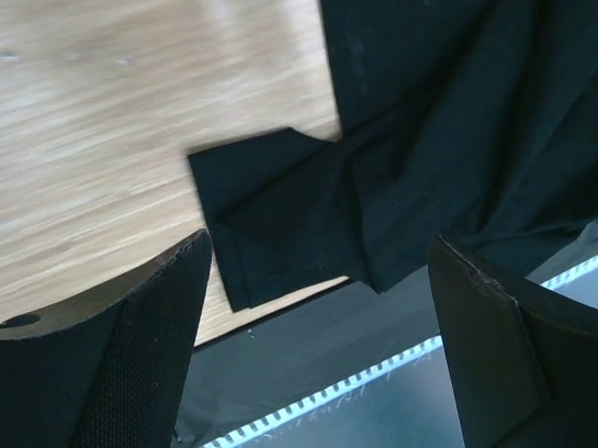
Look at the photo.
Relative to where the hand is now, is the black cloth at column 505, row 55 left or right?
Answer: right
What's the depth to the black cloth at column 505, row 55? A rough figure will do.
Answer: ~26 centimeters
